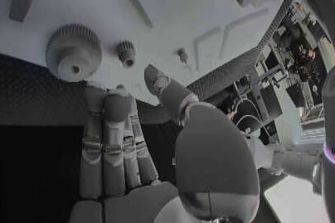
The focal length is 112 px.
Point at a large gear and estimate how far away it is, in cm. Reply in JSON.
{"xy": [73, 52], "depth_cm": 7.6}
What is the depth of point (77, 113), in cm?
20.1
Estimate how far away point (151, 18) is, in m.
0.099
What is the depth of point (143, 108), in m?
0.360
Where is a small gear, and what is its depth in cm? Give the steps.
Pixel: (125, 52)
Endpoints: (125, 41), (125, 67)
Span in the image = 67 − 41 = 26 px
Physical span ≈ 2.8 cm
Depth = focal length × physical span / span in the image = 112 × 2.8 / 26 = 12.1 cm
